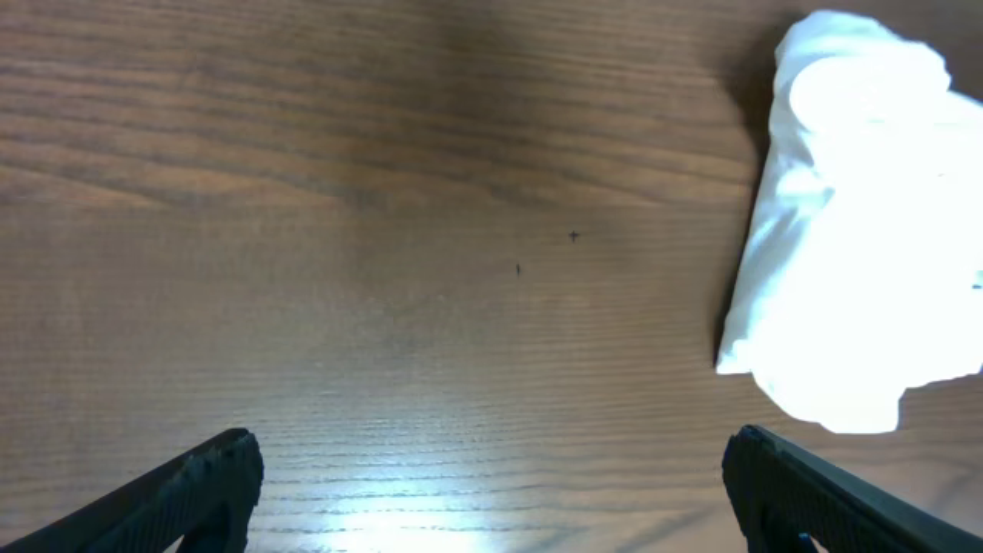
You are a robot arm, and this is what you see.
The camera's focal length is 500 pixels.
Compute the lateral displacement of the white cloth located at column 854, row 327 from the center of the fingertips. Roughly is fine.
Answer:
Something like 0.21 m to the right.
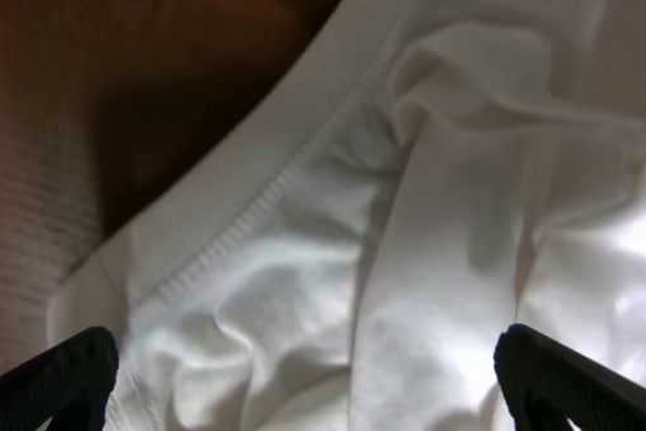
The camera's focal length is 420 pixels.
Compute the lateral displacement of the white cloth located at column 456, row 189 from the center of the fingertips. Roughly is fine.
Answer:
Something like 0.05 m to the right.
